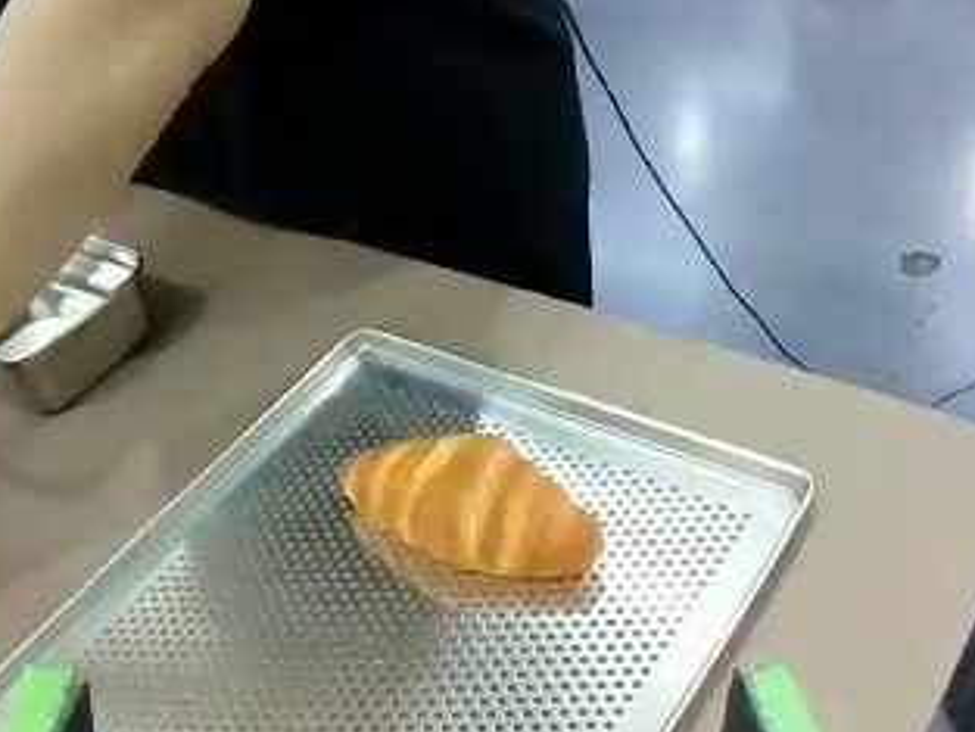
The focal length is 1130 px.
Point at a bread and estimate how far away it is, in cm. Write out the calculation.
Position in the image: (459, 496)
Endpoints: (444, 562), (504, 442)
Span in the image = sqrt((504 - 444)^2 + (562 - 442)^2) = 134 px
Physical span ≈ 6.6 cm
Depth = focal length * physical span / span in the image = 1130 * 6.6 / 134 = 55.7 cm
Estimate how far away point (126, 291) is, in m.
0.725
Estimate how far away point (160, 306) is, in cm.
79.1
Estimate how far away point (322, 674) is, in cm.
52.4
